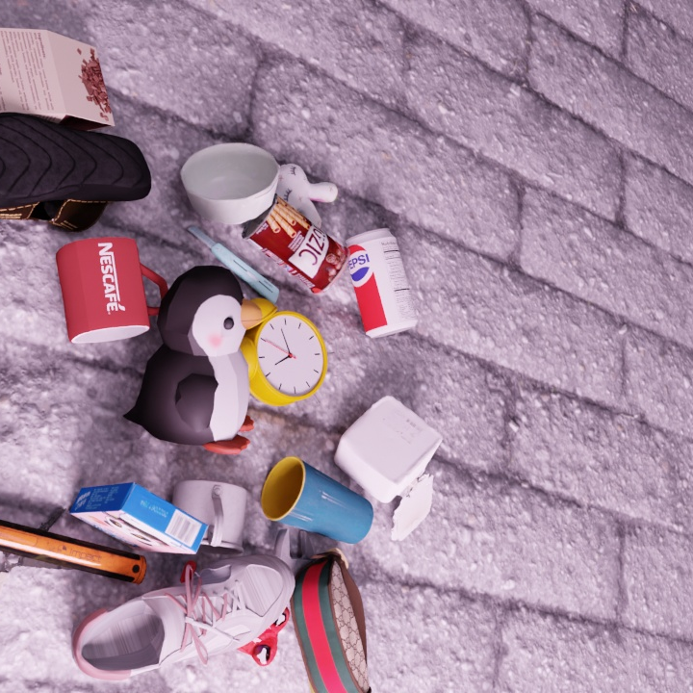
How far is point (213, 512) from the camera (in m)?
0.906
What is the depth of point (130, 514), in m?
0.857
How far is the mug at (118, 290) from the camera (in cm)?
95.3
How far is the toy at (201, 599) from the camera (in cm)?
97.1
